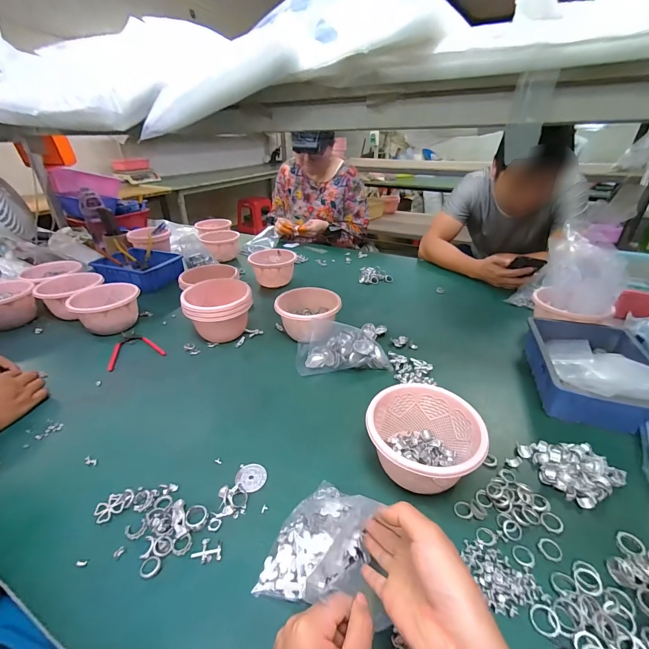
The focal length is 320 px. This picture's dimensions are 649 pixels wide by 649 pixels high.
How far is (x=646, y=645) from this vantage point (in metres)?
0.29

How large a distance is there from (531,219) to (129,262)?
1.37 metres

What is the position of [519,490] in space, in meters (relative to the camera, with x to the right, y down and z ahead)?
(0.254, 0.217, 0.418)

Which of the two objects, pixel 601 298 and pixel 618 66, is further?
pixel 601 298

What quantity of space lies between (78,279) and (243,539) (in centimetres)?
85.4

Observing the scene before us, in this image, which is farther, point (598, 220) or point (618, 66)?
point (598, 220)

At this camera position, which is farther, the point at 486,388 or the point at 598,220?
the point at 598,220

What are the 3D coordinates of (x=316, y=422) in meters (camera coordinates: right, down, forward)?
(-0.013, 0.171, 0.560)

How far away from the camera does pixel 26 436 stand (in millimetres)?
515

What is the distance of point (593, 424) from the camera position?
1.666ft

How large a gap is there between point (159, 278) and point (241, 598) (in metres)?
0.92

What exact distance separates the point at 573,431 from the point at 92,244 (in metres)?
1.57

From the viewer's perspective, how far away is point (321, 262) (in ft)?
3.82

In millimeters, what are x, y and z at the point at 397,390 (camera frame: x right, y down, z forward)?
(111, 100, 487)

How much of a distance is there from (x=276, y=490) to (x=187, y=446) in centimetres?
16.2

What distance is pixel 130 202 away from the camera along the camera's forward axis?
1470 mm

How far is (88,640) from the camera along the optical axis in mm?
307

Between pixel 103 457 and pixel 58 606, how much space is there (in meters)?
0.19

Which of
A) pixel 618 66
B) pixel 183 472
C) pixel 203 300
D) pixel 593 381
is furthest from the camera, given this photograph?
pixel 203 300

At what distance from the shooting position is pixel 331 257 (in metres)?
1.21

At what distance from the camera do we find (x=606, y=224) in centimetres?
148.4

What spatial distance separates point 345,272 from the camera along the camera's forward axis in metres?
1.10

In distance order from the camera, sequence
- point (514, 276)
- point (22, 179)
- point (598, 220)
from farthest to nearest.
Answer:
point (598, 220) > point (22, 179) > point (514, 276)
